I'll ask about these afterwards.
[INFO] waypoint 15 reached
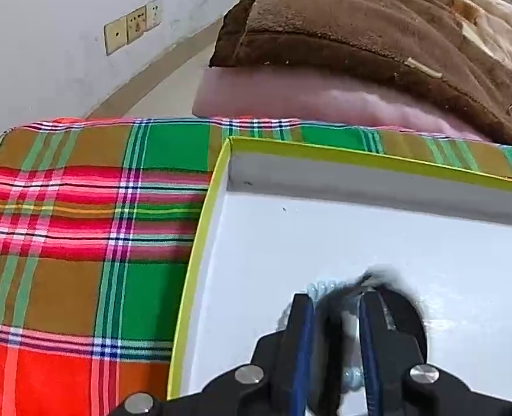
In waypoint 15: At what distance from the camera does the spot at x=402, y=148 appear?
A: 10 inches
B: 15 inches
A
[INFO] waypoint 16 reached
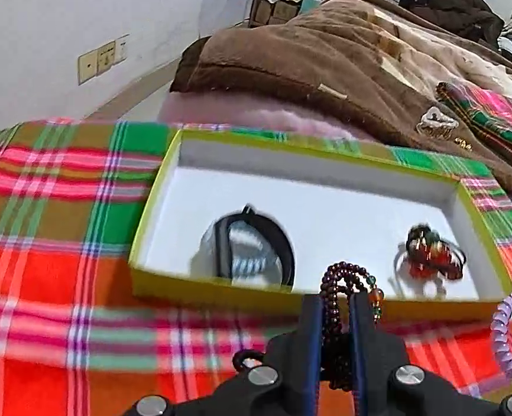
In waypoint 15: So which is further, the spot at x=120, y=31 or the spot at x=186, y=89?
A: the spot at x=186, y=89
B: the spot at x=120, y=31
A
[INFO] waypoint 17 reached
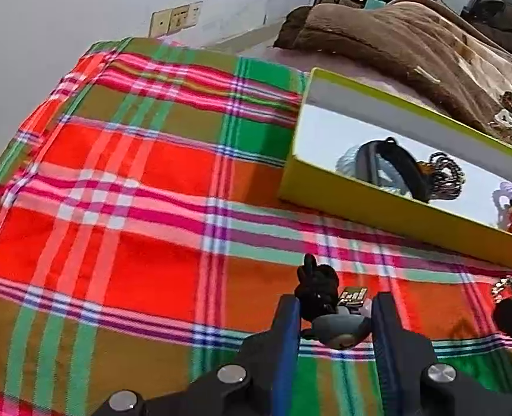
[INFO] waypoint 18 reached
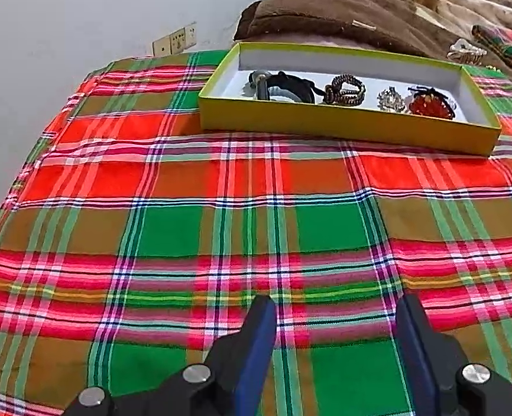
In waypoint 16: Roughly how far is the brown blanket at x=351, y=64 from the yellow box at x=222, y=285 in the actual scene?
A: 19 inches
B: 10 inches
A
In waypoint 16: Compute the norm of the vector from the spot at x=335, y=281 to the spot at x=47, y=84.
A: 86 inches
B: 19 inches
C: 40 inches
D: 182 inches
C
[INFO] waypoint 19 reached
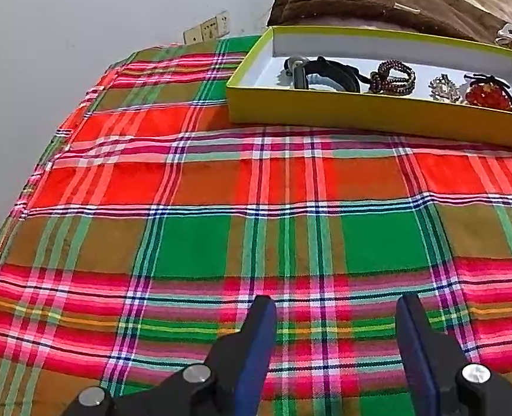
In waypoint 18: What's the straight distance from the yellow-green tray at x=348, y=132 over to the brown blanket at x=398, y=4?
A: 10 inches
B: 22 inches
B
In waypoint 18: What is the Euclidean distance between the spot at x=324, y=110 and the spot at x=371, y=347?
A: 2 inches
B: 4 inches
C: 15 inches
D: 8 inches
D
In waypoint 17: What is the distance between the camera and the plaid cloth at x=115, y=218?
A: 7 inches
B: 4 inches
A
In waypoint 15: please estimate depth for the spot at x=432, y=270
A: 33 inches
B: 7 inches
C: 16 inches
B
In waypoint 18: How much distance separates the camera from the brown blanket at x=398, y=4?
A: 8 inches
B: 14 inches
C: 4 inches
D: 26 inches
D
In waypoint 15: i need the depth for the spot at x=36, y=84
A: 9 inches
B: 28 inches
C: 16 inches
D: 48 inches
B
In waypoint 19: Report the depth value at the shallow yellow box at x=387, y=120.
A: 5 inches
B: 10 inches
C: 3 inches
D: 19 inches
B
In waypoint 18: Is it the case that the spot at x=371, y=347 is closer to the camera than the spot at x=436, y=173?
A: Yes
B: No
A
